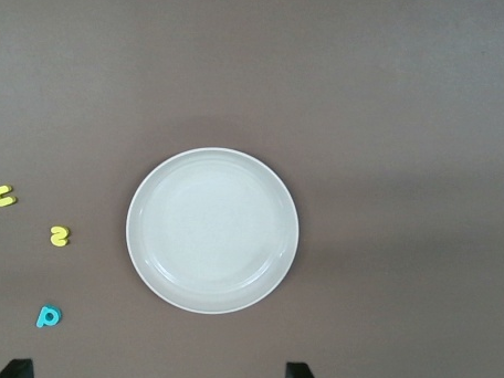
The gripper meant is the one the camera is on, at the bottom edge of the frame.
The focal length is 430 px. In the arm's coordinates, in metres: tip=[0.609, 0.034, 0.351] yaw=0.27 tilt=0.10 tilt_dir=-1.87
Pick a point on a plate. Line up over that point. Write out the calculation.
Plate: pixel (212, 230)
Spot straight below the gripper: (195, 207)
Gap right in the picture ≈ 0.020 m
Gap up in the picture ≈ -0.028 m
Picture right, in the arm's axes = (cos(yaw), sin(yaw)) = (cos(0.27), sin(0.27)) = (0.964, 0.267)
Picture up, in the arm's axes = (-sin(yaw), cos(yaw)) = (-0.267, 0.964)
Move = gap right × picture right + gap up × picture up = 0.020 × (0.964, 0.267) + (-0.028) × (-0.267, 0.964) = (0.027, -0.022) m
Target = tip + move = (0.609, 0.034) + (0.027, -0.022) = (0.636, 0.012) m
Distance to move = √(0.027² + (-0.022)²) = 0.035 m
Lined up before the move (within 0.02 m)? 0.035 ≥ 0.02, so no
